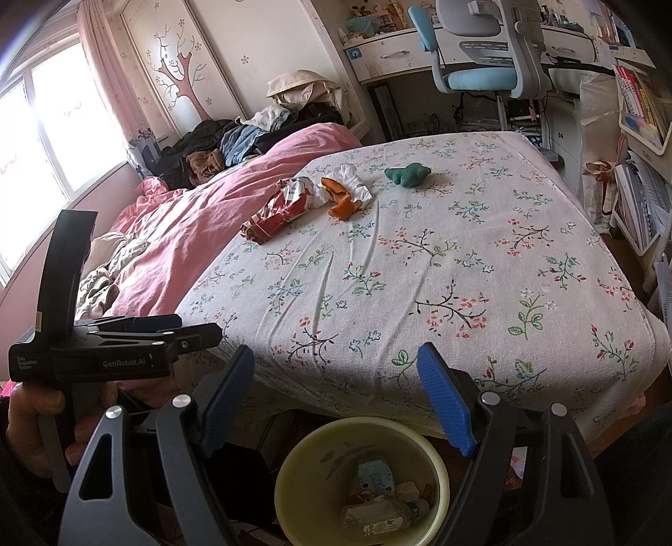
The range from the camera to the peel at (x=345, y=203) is 12.3 inches.
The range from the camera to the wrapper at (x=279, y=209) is 14.8 inches.
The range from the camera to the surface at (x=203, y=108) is 46.1 inches.
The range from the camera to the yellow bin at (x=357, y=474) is 14.6 inches.
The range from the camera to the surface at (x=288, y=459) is 10.9 inches.
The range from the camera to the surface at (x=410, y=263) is 8.5 inches.
